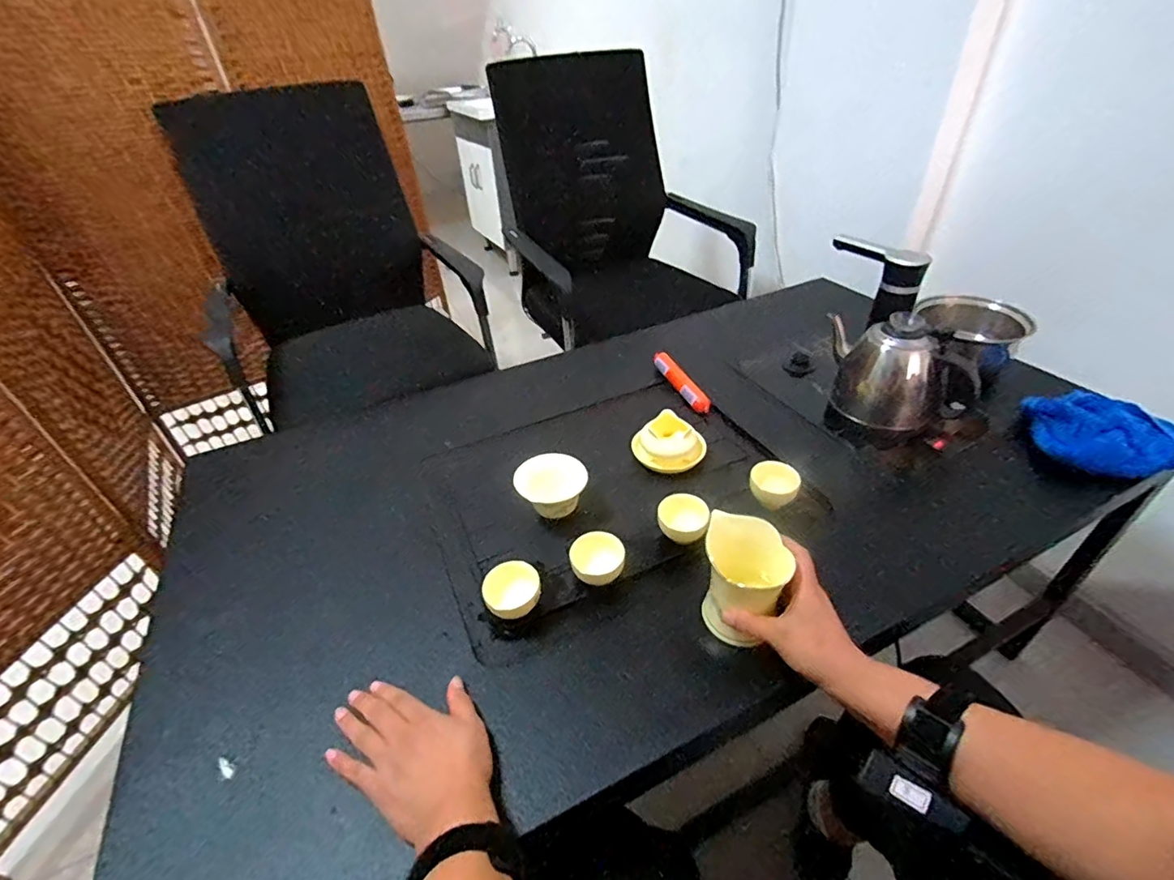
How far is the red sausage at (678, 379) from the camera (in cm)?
90.2
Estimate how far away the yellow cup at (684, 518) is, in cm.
63.1
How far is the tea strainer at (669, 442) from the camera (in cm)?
74.2
